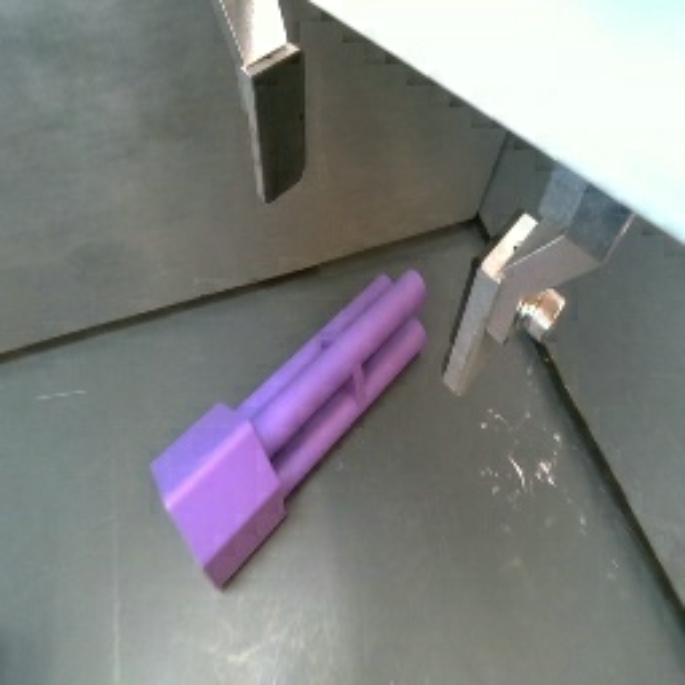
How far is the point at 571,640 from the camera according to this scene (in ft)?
0.62

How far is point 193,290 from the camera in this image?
26.1cm

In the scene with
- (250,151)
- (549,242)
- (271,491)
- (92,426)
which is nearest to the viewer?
(549,242)

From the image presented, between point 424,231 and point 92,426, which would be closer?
point 92,426

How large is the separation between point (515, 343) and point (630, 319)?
0.197 feet

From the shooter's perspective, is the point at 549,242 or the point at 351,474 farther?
the point at 351,474

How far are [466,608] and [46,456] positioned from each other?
22.7cm

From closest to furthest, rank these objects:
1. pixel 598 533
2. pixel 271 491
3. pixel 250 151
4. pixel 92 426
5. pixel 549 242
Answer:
pixel 549 242 < pixel 271 491 < pixel 598 533 < pixel 92 426 < pixel 250 151

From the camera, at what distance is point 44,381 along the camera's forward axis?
24.7 cm

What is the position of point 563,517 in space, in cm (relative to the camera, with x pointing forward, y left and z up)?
(21.3, -11.7, -6.6)

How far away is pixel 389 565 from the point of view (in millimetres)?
204

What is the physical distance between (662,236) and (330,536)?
0.20 metres

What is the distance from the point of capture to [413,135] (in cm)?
26.9

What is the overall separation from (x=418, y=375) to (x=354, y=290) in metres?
0.06

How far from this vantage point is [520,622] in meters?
0.19

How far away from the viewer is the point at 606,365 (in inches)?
8.71

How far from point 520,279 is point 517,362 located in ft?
0.54

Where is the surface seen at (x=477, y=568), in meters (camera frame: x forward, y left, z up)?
(0.203, -0.070, -0.082)

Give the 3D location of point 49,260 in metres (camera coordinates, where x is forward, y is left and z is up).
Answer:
(0.242, 0.166, 0.037)

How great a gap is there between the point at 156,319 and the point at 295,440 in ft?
0.39

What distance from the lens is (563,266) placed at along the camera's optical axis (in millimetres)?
97

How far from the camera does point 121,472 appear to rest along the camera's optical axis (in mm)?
223

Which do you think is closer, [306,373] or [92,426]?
[306,373]
